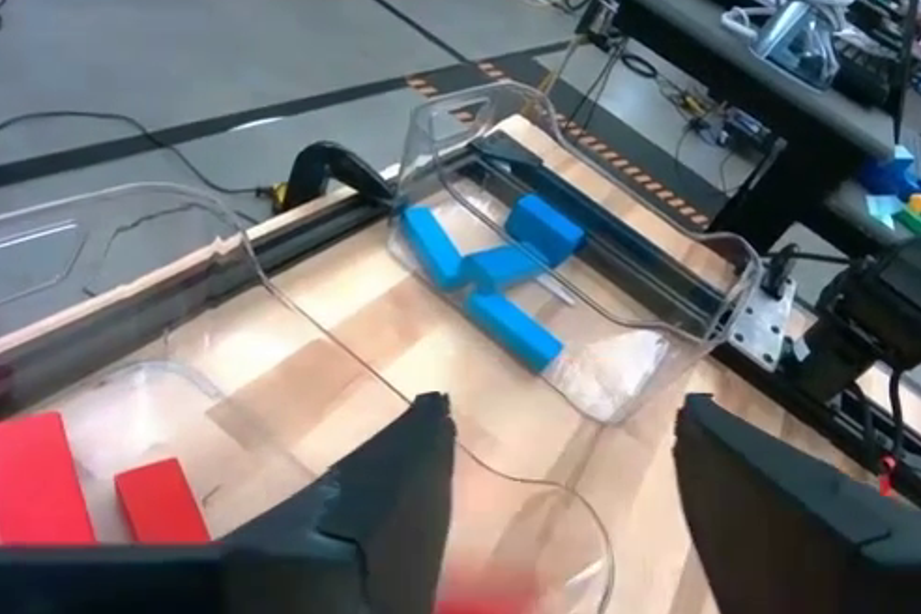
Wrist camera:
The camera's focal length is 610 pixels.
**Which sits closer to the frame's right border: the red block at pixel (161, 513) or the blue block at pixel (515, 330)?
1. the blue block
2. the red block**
1. the blue block

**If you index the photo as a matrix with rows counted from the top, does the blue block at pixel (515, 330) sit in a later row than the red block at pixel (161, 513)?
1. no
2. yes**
1. no

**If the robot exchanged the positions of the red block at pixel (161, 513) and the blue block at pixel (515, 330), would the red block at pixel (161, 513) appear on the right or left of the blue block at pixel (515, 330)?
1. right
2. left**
1. right

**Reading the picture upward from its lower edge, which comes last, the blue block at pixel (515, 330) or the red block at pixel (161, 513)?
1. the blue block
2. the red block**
1. the blue block

